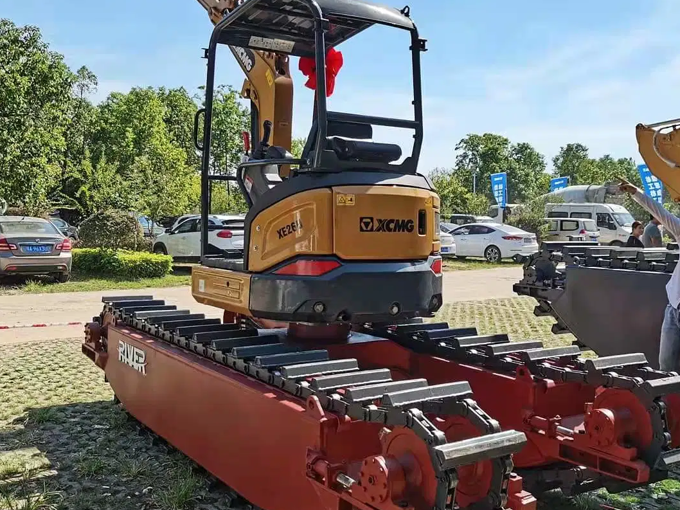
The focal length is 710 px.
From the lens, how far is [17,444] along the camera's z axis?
5.58 m

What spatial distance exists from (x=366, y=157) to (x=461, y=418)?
1869mm

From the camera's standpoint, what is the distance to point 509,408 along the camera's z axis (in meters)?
4.41

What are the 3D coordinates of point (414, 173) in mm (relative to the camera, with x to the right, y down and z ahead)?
(488, -533, 4692)

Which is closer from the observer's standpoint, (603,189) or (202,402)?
(202,402)

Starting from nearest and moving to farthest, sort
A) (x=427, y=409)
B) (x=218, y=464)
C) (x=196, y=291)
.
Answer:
(x=427, y=409) < (x=218, y=464) < (x=196, y=291)

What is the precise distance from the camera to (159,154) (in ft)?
113

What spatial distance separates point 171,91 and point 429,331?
157 feet

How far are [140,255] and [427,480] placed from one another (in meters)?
15.9

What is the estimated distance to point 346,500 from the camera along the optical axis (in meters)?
3.19

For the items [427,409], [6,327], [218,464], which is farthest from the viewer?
[6,327]

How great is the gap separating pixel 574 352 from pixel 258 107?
3.26 metres

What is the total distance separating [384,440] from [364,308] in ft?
4.04

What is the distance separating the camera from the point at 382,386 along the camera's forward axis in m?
3.45

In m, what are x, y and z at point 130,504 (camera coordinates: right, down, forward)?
(-1.32, 1.57, 4.49)

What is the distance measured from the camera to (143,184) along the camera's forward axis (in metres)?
22.0

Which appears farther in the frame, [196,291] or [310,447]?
[196,291]

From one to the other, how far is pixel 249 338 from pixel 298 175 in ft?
4.08

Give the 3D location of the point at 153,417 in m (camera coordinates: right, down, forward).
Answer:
(-1.41, 1.23, 5.39)

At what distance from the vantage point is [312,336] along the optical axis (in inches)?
199

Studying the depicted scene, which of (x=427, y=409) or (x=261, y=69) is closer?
(x=427, y=409)

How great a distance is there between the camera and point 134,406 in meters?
5.82

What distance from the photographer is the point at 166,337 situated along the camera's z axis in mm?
5516
